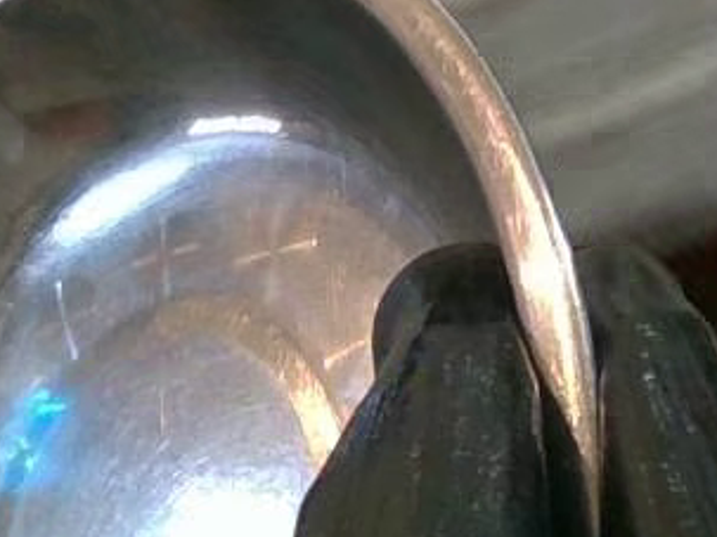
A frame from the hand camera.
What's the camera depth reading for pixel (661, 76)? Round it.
33 cm
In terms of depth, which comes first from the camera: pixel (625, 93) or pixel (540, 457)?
pixel (540, 457)
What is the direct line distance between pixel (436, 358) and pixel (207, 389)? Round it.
9 cm
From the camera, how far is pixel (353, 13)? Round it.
11 cm
